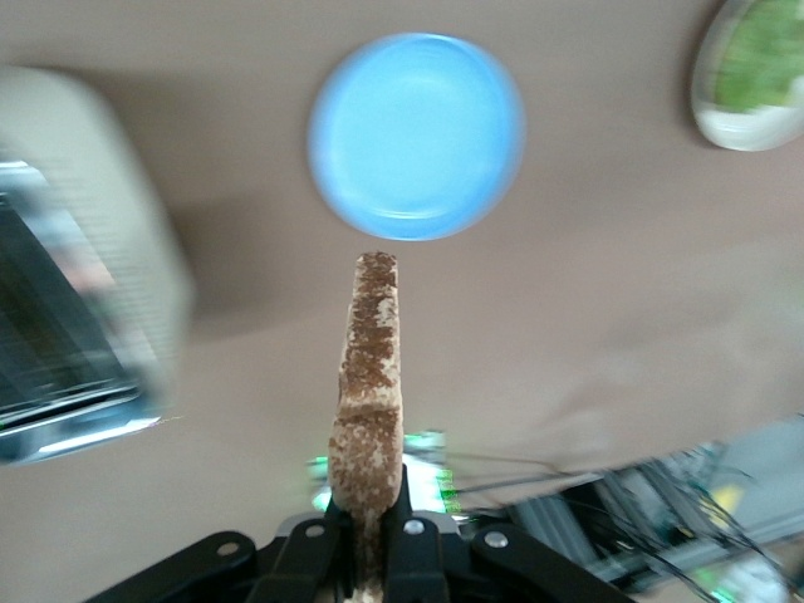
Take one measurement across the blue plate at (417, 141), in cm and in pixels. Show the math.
Real span ≈ 19.6 cm
Opposite edges: (416, 34), (416, 239)
Span in the image = 239 − 34 = 205 px
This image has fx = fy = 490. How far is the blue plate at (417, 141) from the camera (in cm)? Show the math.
Distance = focal length × real span / span in the image = 490 × 19.6 / 205 = 46.8 cm
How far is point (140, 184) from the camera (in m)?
0.424
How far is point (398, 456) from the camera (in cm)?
13.9
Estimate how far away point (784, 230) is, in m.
0.699
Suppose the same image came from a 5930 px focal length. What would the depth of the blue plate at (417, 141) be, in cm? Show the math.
Distance = focal length × real span / span in the image = 5930 × 19.6 / 205 = 567.0 cm
